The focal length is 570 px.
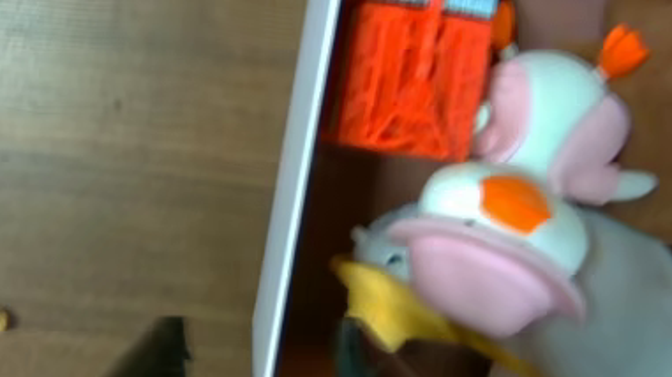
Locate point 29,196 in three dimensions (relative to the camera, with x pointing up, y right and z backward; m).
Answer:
(-0.004, -0.136, -0.240)

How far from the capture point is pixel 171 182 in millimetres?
248

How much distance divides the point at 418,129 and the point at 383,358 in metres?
0.12

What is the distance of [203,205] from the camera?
25.2 centimetres

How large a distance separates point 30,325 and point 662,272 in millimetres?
257

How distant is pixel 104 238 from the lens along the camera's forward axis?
24.9cm

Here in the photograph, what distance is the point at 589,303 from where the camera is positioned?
208 mm

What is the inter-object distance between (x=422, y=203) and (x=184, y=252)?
116 millimetres

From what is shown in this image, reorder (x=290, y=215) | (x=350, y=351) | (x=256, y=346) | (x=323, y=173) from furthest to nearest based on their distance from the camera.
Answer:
1. (x=323, y=173)
2. (x=256, y=346)
3. (x=290, y=215)
4. (x=350, y=351)

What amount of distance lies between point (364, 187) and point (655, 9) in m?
0.13

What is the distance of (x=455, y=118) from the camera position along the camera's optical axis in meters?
0.19

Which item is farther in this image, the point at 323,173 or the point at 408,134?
the point at 323,173

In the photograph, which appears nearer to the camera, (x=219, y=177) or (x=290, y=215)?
(x=290, y=215)

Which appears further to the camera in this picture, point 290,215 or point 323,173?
point 323,173

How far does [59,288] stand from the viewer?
0.819 ft

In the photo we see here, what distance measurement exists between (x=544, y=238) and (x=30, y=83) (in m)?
0.21

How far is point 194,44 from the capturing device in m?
0.24

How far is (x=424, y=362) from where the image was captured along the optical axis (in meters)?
0.26

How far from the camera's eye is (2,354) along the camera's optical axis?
0.825 feet

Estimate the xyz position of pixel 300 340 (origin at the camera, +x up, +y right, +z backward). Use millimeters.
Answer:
(-69, -17, -265)

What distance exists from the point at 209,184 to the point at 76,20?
0.300 ft

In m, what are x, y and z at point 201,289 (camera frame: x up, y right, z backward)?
(-0.046, -0.061, -0.259)

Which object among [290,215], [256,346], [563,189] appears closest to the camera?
[290,215]
